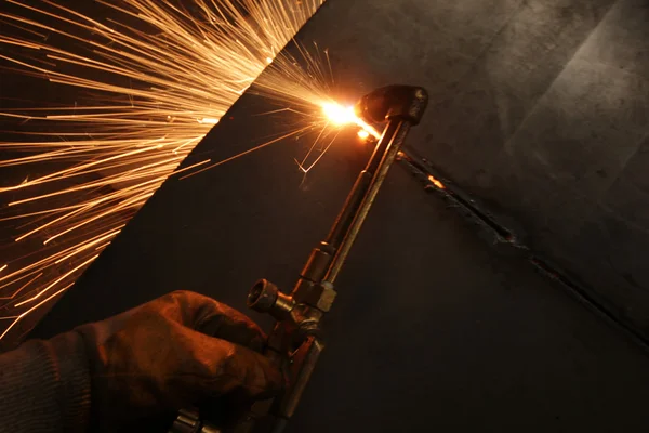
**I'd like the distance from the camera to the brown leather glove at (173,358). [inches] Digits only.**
13.3

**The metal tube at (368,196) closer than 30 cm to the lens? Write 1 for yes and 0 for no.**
0

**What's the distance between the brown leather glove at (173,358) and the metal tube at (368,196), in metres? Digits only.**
0.194

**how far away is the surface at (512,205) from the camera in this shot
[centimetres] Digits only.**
44.1

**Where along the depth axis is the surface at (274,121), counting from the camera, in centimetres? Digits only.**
53.1

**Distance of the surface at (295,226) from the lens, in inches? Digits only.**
18.7

